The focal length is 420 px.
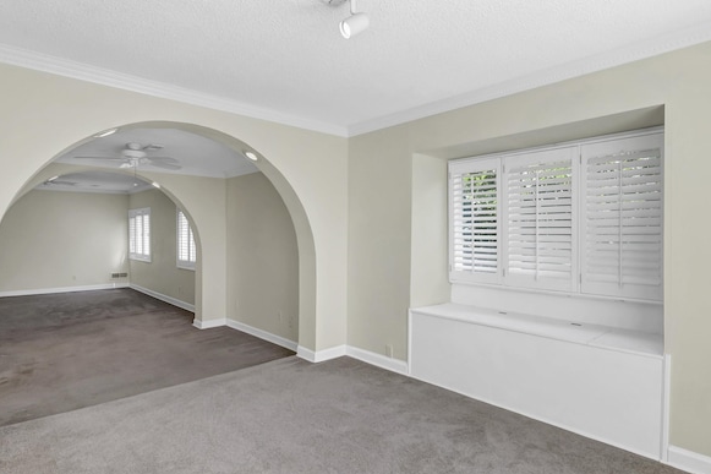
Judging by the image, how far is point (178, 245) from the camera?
8563 millimetres

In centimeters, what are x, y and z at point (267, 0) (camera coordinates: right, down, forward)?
(-46, -123, 223)

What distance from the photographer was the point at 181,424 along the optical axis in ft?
10.3

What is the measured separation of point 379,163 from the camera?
14.7 ft

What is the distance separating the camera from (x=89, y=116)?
10.4 feet

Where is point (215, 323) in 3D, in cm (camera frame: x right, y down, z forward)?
(-218, 136, 664)

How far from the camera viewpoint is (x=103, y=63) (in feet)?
10.1

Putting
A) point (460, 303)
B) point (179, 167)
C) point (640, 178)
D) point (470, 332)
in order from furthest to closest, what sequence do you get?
point (179, 167) > point (460, 303) > point (470, 332) > point (640, 178)

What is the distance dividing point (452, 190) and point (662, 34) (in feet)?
7.04

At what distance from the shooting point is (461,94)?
3.65 metres

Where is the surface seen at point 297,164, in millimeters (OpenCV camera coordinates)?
(-599, -756, 4440)

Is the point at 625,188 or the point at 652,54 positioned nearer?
the point at 652,54

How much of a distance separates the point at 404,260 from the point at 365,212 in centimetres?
77

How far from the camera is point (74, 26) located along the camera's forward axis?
2.54m

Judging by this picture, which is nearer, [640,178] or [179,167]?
[640,178]

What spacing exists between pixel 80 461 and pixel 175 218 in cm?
674

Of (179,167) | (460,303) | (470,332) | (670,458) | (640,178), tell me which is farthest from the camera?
(179,167)

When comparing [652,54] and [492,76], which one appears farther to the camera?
[492,76]

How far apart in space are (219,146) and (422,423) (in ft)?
12.7

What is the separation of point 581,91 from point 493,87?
0.69 m

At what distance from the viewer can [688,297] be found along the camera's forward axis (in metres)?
2.46

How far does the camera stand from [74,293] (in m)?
10.2

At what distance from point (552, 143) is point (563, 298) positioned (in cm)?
135
